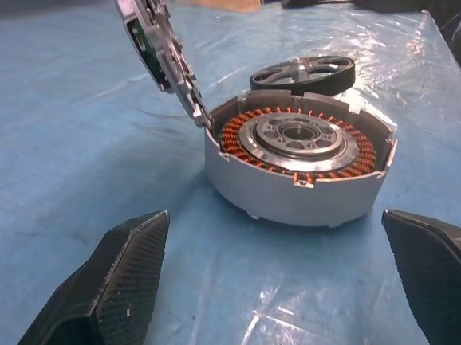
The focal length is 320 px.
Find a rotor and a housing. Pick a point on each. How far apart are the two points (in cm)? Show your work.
Rotor: pixel (303, 74), depth ≈ 24.5 cm
Housing: pixel (297, 204), depth ≈ 12.5 cm
Difference in the image plane ≈ 10.1 cm
Depth difference = 24.5 − 12.5 = 12.0 cm
Total distance = √(difference in the image plane² + depth difference²) = √(10.1² + 12.0²) = 15.7 cm
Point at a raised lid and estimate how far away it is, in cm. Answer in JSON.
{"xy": [159, 52], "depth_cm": 10.0}
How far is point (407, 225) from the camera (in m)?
0.090
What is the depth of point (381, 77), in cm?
33.9
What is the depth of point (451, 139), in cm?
23.3
